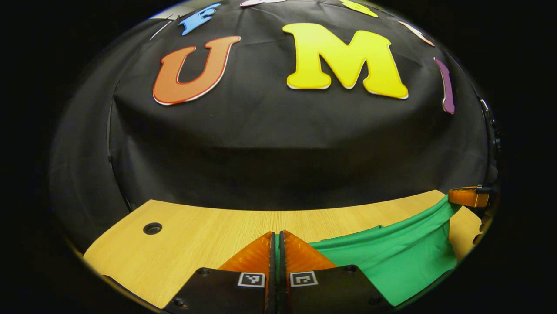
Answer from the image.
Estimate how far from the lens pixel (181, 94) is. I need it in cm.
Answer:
It's roughly 27.7 centimeters from the lens.
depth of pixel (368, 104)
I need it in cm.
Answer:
About 25.9 centimeters.
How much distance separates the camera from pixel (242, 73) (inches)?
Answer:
Roughly 10.9 inches.
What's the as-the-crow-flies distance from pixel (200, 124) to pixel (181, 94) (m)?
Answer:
Approximately 0.127 meters.
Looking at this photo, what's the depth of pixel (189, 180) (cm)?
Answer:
Pixel (189, 180) sits about 35.8 centimeters away.
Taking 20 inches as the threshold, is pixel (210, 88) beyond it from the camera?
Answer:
no
